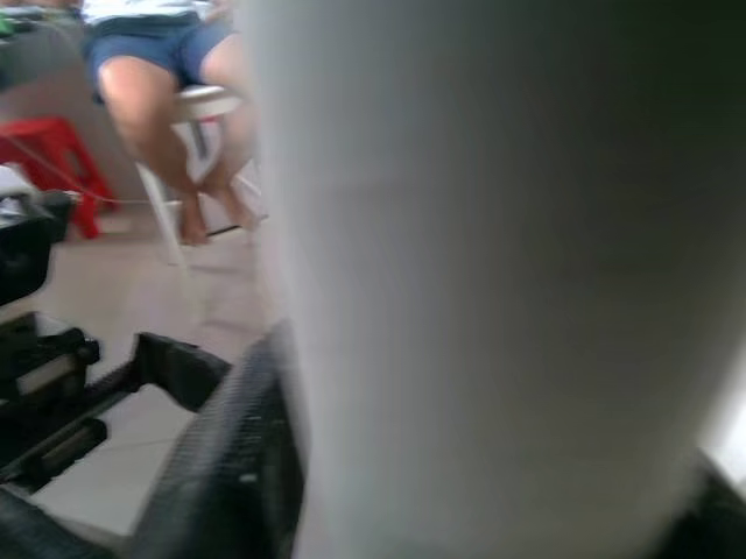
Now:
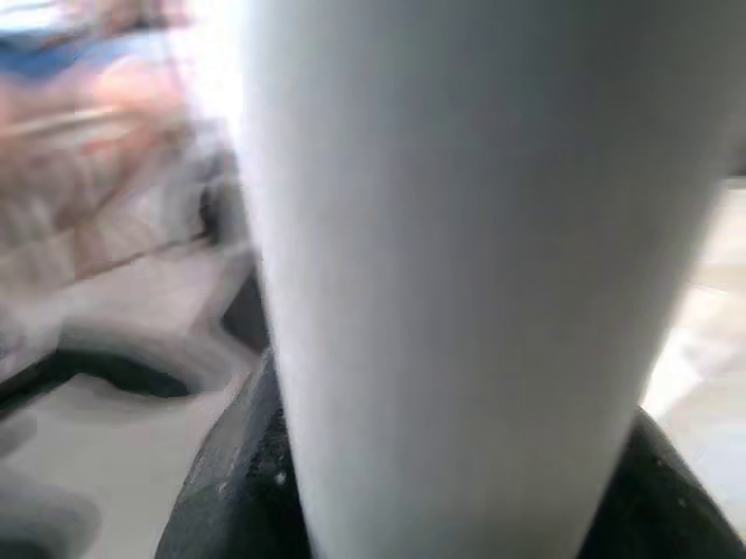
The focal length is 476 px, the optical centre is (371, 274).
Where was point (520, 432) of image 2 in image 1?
out of view
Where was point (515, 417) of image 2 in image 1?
out of view
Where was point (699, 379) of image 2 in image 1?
out of view
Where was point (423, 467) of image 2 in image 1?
out of view
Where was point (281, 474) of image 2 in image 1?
on the gripper
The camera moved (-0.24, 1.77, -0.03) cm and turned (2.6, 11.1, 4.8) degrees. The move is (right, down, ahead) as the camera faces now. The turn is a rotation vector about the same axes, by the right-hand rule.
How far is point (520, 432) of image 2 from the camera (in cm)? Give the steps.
In image 1: out of view, so can't triangulate
Depth ≈ 5.5 cm
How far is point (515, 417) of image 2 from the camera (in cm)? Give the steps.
In image 1: out of view, so can't triangulate
Depth ≈ 5.4 cm
